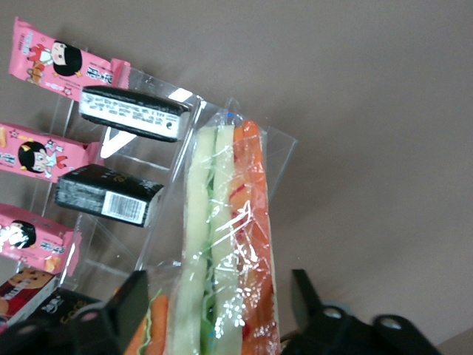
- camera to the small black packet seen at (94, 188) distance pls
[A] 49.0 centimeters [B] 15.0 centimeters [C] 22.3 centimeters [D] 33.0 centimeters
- C
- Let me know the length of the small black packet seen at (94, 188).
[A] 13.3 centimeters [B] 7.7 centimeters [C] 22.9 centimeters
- B
